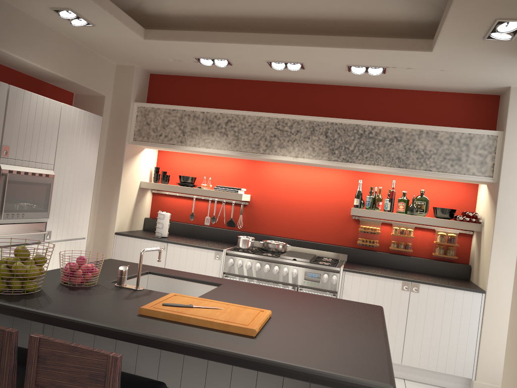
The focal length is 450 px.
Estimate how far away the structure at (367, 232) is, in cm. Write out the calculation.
Opposite edges: (370, 219), (366, 246)
Real size ≈ 32.7 cm
Size in the image = √((370 - 366)² + (246 - 219)²) = 27 px
Distance from the camera = focal length × real size / size in the image = 450 × 32.7 / 27 = 545.0 cm
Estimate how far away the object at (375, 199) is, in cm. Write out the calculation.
Opposite edges: (375, 186), (374, 210)
Real size ≈ 27.4 cm
Size in the image = √((375 - 374)² + (210 - 186)²) = 24 px
Distance from the camera = focal length × real size / size in the image = 450 × 27.4 / 24 = 513.8 cm
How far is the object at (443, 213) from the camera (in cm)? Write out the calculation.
Opposite edges: (432, 208), (455, 211)
Real size ≈ 26.2 cm
Size in the image = √((455 - 432)² + (211 - 208)²) = 23 px
Distance from the camera = focal length × real size / size in the image = 450 × 26.2 / 23 = 512.6 cm
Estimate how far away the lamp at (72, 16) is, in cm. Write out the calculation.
Opposite edges: (50, 8), (93, 25)
Real size ≈ 40.5 cm
Size in the image = √((93 - 50)² + (25 - 8)²) = 46 px
Distance from the camera = focal length × real size / size in the image = 450 × 40.5 / 46 = 396.2 cm
